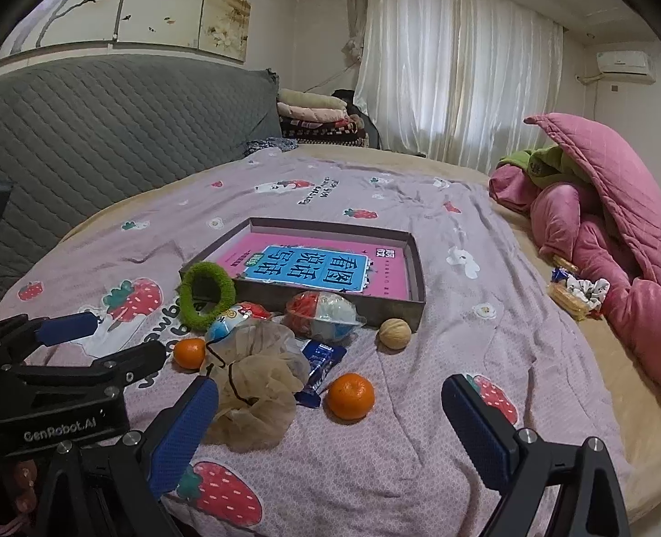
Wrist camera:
Q: How far is the spot at (334,243) from me, looking through this camera? (Unit: inches) Round it. Format: JSON
A: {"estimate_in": 19}
Q: How far is the spot at (109,186) from me, looking through this camera? (Unit: inches) Round it. Format: JSON
A: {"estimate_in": 25}
Q: How far is the spot at (124,130) from me, looking through this camera? (Unit: inches) Round it. Format: JSON
A: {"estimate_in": 26}
